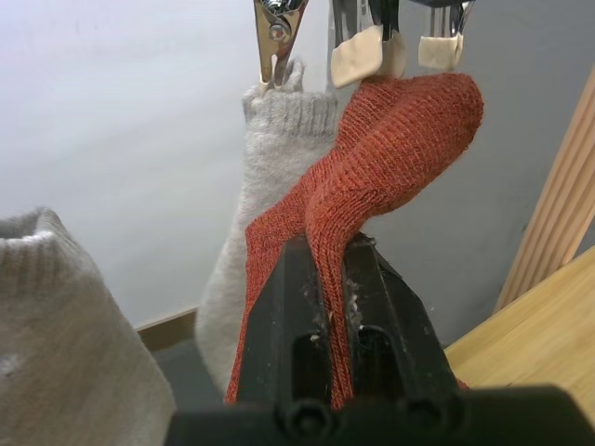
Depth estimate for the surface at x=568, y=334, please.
29.5 centimetres
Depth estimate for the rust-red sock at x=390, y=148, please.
7.9 centimetres
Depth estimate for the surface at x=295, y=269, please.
7.7 centimetres
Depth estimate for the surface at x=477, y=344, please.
28.3 centimetres
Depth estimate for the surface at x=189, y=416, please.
5.0 centimetres
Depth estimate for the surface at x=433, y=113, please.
7.9 centimetres
